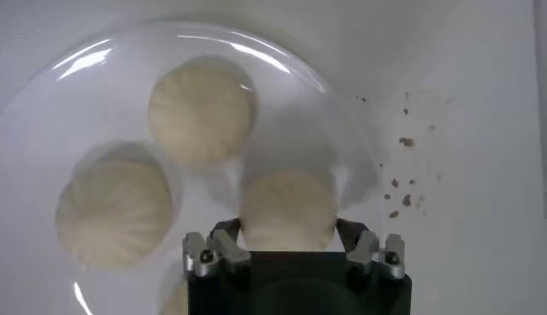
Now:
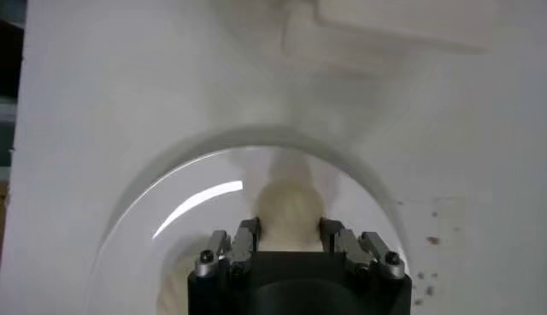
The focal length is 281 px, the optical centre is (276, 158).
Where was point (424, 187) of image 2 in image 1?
[390, 79]
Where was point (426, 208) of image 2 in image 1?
[395, 104]
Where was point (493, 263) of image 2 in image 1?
[478, 165]
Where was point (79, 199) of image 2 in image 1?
out of view
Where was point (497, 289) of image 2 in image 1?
[484, 195]
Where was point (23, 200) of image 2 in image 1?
out of view
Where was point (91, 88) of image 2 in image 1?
out of view
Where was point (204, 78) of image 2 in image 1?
out of view
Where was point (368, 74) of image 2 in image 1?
out of view
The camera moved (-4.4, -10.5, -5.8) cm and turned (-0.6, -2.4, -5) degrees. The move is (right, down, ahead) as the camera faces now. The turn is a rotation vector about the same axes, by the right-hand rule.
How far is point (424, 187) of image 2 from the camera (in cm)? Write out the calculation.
Same point in image 1: (390, 79)
Lens distortion: small
Corrected for the turn = (390, 79) rotated by (0.6, 2.4, 5) degrees = (411, 85)
Parallax in y = 85 − 187 = -102 px
Pixels from centre = 85 − 158 = -73 px
Depth = (focal length × move down − pixels from centre × move ahead) ÷ parallax = (281 × (-10.5) − (-73) × (-5.8)) ÷ (-102) = (-2950.5 − 423.4) ÷ (-102) = -3373.9 ÷ (-102) = 33.1 cm
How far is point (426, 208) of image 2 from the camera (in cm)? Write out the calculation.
Same point in image 1: (395, 104)
Lens distortion: small
Corrected for the turn = (395, 104) rotated by (0.6, 2.4, 5) degrees = (414, 111)
Parallax in y = 111 − 208 = -97 px
Pixels from centre = 111 − 158 = -47 px
Depth = (focal length × move down − pixels from centre × move ahead) ÷ parallax = (281 × (-10.5) − (-47) × (-5.8)) ÷ (-97) = (-2950.5 − 272.6) ÷ (-97) = -3223.1 ÷ (-97) = 33.2 cm
